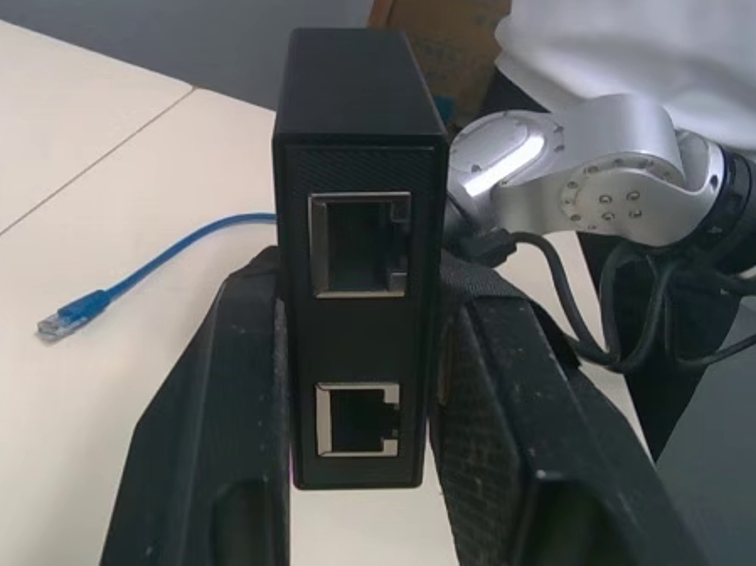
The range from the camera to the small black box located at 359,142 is 7.4 cm.
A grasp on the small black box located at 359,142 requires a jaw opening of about 1.9 cm.
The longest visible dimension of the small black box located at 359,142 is 7.2 cm.
